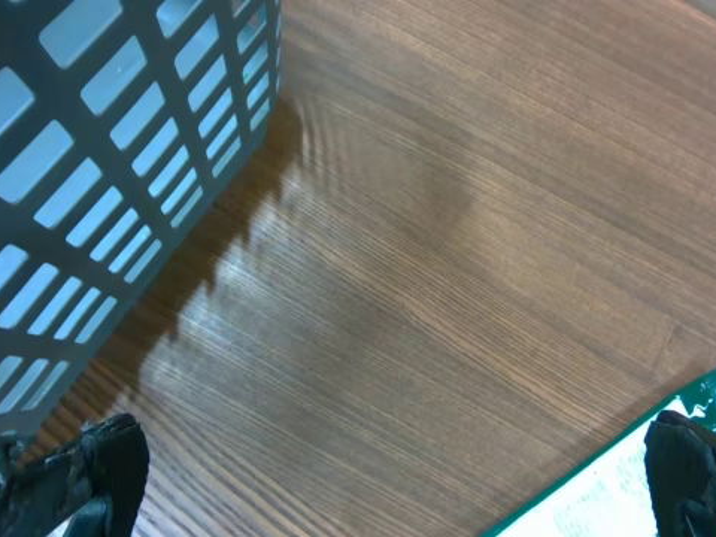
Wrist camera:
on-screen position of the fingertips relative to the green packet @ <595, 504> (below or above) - Above.
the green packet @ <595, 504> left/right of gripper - Right.
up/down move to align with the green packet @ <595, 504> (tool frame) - Down by 18.1cm.
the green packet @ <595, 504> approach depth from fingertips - 12.7cm.
